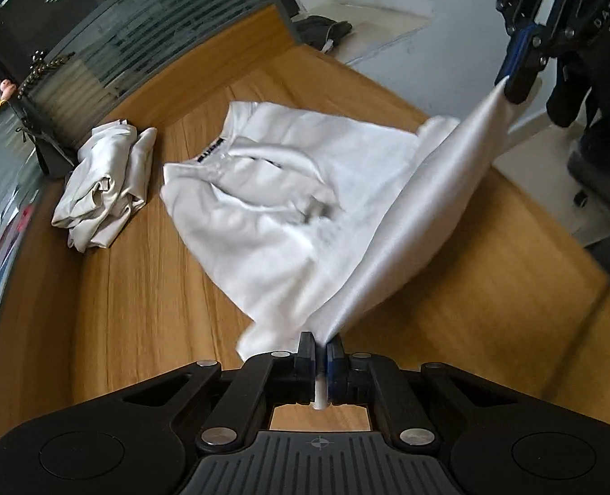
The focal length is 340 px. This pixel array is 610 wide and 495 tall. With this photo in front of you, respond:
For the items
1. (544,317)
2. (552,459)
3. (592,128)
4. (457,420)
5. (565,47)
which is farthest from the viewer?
(592,128)

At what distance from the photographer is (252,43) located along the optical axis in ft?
2.013

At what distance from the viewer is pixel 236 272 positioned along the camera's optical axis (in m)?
0.304

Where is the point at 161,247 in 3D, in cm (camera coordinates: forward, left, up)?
(41.8, 18.8, 0.0)

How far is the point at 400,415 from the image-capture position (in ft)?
0.212

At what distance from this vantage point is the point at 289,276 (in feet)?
0.906

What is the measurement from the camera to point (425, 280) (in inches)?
9.55

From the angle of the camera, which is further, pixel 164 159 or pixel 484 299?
pixel 164 159

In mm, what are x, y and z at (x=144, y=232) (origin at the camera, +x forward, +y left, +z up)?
(460, 235, 22)

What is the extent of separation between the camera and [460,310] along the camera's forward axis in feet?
0.714

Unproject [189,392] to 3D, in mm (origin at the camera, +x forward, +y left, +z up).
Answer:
(75, 29, -35)

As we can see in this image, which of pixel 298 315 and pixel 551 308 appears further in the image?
pixel 298 315

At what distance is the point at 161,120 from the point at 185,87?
94 mm

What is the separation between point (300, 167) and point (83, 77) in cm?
61.9

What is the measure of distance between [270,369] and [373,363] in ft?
0.099

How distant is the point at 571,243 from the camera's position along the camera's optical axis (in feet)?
0.649

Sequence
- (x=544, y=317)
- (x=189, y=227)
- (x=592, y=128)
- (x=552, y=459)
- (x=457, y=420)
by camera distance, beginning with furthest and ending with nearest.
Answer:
(x=592, y=128) > (x=189, y=227) > (x=544, y=317) > (x=457, y=420) > (x=552, y=459)

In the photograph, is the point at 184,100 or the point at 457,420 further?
the point at 184,100

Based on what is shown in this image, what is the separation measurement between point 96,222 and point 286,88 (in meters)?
0.379

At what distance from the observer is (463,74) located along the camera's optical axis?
2.680 ft

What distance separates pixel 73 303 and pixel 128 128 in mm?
362

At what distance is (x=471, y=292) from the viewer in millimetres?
221

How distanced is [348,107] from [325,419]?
0.351 metres
